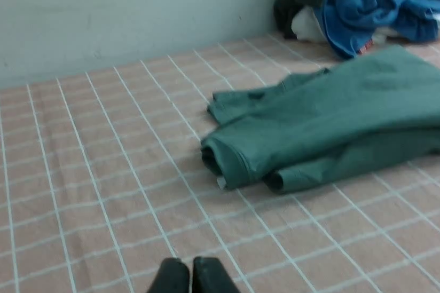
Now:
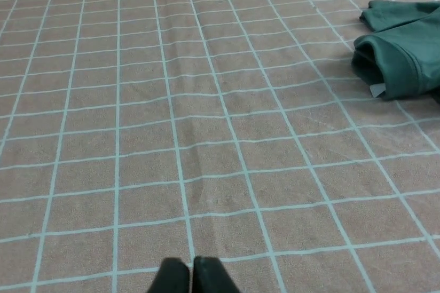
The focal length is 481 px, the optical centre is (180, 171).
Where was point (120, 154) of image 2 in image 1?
[19, 277]
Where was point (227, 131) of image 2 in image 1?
[109, 238]
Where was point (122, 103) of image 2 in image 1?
[14, 223]
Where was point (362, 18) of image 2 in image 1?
[208, 111]
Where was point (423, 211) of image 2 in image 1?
[259, 287]
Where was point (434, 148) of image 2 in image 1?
[266, 229]
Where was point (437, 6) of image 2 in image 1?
[263, 94]
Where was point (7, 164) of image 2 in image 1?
out of view
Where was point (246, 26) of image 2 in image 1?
[116, 128]
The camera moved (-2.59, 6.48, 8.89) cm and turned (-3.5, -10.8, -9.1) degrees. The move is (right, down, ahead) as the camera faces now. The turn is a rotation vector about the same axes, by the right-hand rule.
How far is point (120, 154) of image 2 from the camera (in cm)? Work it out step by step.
In image 1: (19, 277)
Lens distortion: small
Corrected for the turn = (19, 277) rotated by (3.5, 10.8, 9.1) degrees = (104, 224)
Parallax in y = 224 - 154 = 70 px
Pixels from centre = 224 - 171 = 53 px
Depth = (focal length * move down - pixels from centre * move ahead) / parallax = (481 * 6.48 - 53 * 8.89) / 70 = (3116.88 - 471.17) / 70 = 2645.71 / 70 = 37.8 cm
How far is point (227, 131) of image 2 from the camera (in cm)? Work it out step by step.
In image 1: (109, 238)
Lens distortion: small
Corrected for the turn = (109, 238) rotated by (3.5, 10.8, 9.1) degrees = (193, 203)
Parallax in y = 203 - 131 = 72 px
Pixels from centre = 203 - 171 = 32 px
Depth = (focal length * move down - pixels from centre * move ahead) / parallax = (481 * 6.48 - 32 * 8.89) / 72 = (3116.88 - 284.48) / 72 = 2832.4 / 72 = 39.3 cm
